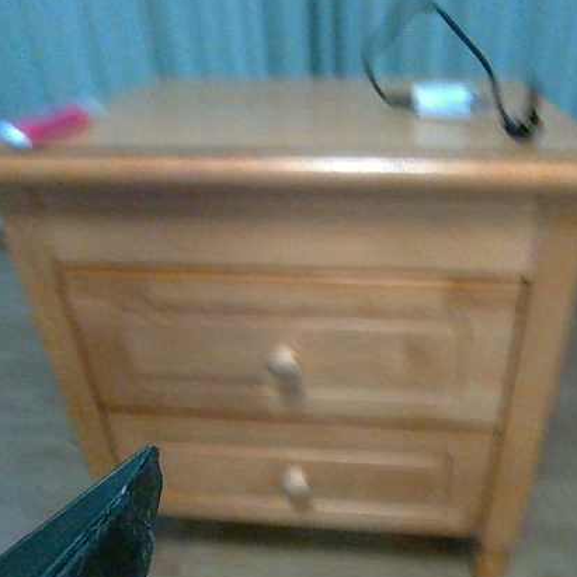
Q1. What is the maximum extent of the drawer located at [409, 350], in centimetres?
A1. 37.6

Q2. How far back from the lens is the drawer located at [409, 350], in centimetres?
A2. 47.2

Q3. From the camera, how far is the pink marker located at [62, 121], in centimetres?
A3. 45.5

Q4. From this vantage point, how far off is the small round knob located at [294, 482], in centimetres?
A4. 55.4

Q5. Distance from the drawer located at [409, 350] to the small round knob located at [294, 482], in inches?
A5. 7.4

